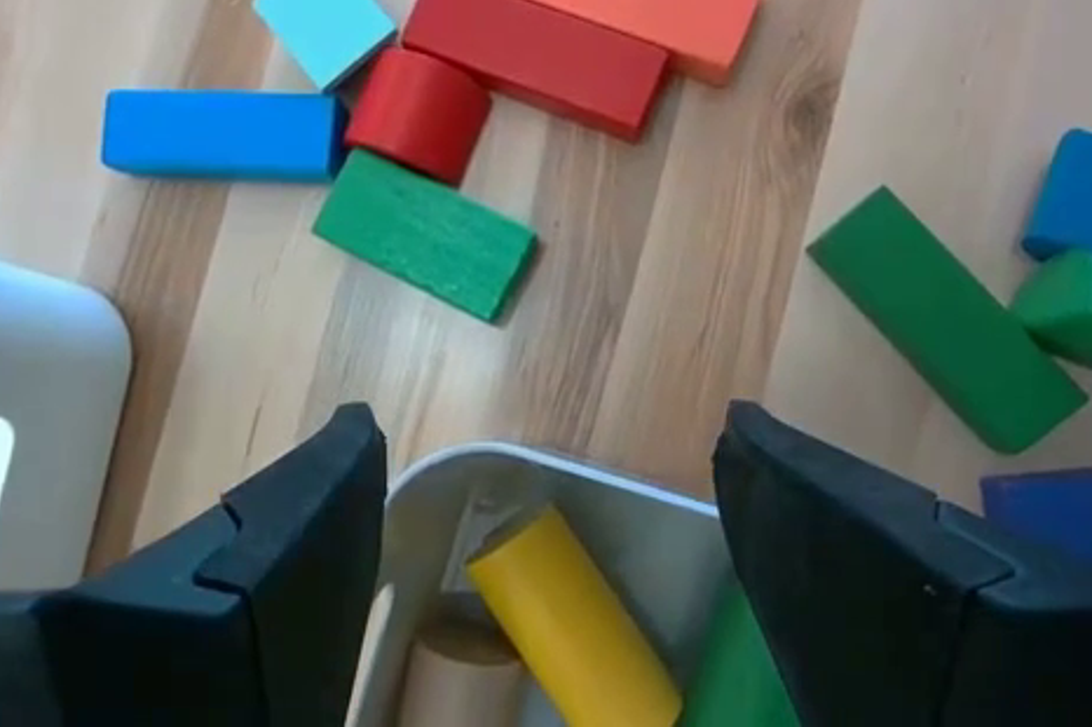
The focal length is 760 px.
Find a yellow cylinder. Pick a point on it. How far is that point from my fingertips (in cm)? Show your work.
Where the fingertips would meet: at (548, 445), depth ≈ 11.0 cm
Yellow cylinder: at (570, 615), depth ≈ 18.9 cm
Forward = object depth − fingertip depth = 18.9 − 11.0 = 7.9 cm
Right of the fingertips ≈ 1.3 cm
Down from the fingertips ≈ 5.7 cm
Total distance = √(forward² + right² + down²) = √(7.9² + 1.3² + 5.7²) = 9.8 cm
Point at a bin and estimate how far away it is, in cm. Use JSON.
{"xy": [59, 388], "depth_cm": 20.6}
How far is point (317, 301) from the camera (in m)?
0.236
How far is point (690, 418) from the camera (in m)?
0.218
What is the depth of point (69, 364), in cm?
20.9
